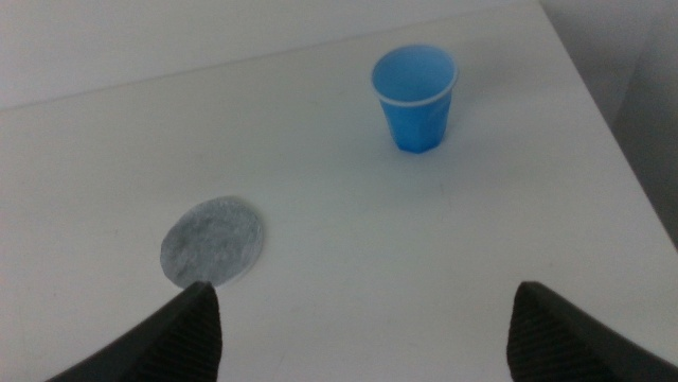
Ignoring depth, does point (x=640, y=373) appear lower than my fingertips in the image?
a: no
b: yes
b
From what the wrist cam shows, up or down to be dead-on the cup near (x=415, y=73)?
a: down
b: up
b
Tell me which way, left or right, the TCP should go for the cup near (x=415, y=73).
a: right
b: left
a
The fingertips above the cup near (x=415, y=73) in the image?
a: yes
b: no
b
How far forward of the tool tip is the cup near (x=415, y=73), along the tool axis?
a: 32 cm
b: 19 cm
a
